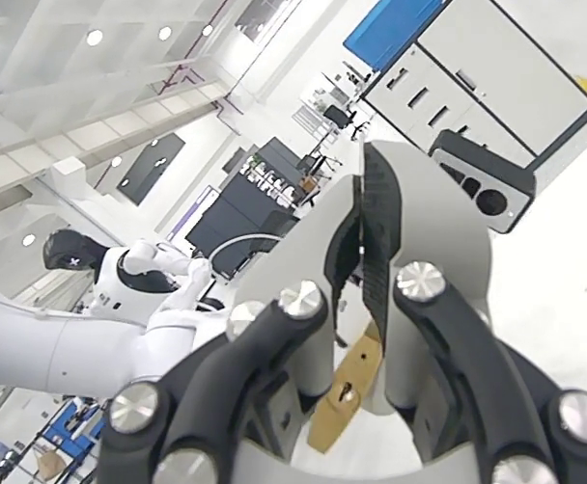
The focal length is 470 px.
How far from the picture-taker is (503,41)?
1.84 m

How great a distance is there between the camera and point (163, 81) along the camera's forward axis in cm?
625.7

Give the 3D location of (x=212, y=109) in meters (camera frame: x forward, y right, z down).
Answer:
(6.090, -0.986, -1.748)

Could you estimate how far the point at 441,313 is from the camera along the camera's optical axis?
0.271 feet

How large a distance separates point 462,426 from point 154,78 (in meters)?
6.69

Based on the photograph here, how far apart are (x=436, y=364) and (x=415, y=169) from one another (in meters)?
0.04

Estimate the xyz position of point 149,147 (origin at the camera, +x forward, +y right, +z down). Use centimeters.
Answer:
(602.8, -177.3, -121.5)

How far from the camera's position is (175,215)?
5984mm

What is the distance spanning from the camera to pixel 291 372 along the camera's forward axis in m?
0.09

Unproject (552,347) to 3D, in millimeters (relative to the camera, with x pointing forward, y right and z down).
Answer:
(394, 231, 94)

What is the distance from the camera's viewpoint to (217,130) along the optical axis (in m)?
6.00

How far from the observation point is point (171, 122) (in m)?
6.04

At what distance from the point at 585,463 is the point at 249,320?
0.06 m

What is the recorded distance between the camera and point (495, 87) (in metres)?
1.94

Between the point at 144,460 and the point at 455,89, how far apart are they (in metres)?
2.19

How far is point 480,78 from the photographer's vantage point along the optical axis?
6.357ft

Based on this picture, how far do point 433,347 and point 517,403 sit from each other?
0.055 feet

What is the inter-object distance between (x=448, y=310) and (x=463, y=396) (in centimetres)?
1.5
